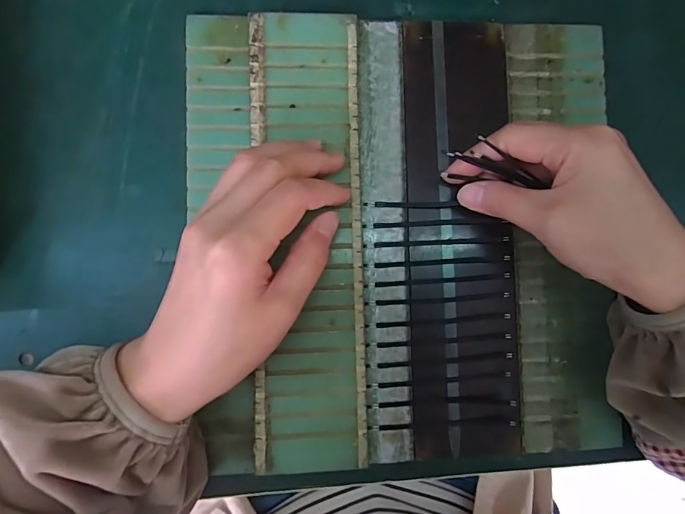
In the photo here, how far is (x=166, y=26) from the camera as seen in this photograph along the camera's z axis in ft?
0.884

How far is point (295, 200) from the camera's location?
0.666 feet

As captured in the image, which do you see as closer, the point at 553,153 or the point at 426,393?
the point at 553,153

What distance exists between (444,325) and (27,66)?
290 millimetres

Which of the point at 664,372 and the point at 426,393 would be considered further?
the point at 426,393

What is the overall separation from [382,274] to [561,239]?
10.3 centimetres

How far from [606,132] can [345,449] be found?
214 mm

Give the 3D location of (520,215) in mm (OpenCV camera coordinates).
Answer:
(93, -21, 213)

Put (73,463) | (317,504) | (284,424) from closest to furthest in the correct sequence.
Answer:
(73,463)
(284,424)
(317,504)

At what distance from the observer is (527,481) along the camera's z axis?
1.272 ft

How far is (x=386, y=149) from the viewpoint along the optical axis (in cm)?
26.0

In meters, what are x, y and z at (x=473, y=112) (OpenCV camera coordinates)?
(0.083, -0.090, 0.260)

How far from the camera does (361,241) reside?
25.5 cm

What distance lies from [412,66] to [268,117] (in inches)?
3.69

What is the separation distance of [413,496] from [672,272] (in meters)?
0.290

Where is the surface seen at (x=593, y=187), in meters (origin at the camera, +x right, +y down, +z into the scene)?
(0.116, -0.032, 0.185)

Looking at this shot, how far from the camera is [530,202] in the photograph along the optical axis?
20.7 cm

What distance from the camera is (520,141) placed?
0.681ft

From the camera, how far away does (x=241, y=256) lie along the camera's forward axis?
7.44 inches

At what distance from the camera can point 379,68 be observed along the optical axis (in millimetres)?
262

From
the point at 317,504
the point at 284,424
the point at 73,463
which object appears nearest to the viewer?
the point at 73,463

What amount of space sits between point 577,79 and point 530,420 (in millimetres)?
217
